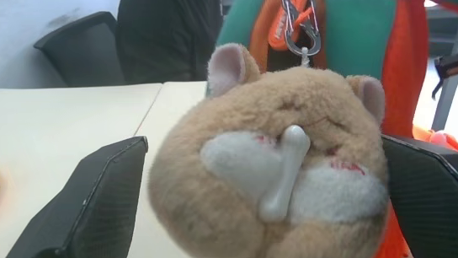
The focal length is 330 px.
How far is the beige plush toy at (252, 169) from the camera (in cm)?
8.6
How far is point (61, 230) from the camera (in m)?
0.06
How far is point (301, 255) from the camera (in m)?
0.08
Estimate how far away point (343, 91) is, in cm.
9.2
